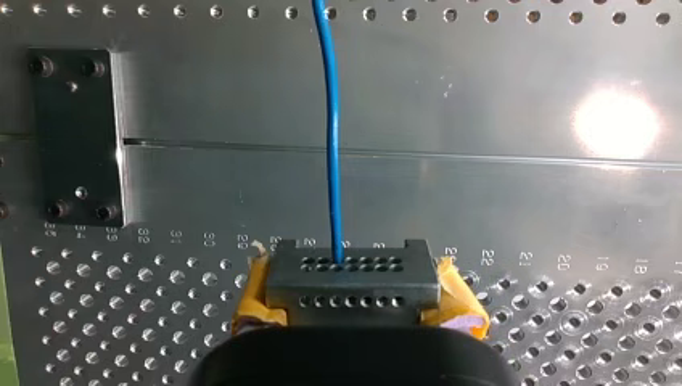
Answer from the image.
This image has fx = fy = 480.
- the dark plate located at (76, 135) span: 9.9 cm.
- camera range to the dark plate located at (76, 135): 27.5 cm.
